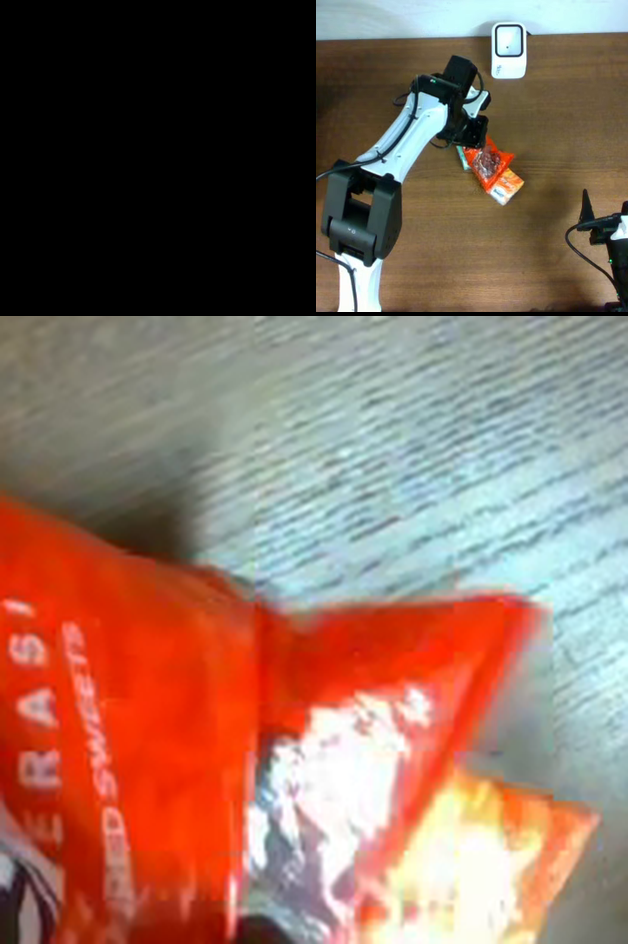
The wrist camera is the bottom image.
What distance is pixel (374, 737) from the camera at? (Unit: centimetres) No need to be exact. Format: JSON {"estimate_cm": 16}
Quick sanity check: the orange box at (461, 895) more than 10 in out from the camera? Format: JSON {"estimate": false}
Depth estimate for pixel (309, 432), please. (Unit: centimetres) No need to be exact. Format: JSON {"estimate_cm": 18}
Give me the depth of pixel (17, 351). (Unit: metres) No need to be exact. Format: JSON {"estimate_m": 0.15}
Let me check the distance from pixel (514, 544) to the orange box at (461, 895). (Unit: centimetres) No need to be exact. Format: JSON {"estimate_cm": 7}
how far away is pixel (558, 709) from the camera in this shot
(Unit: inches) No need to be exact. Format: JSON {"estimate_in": 9}
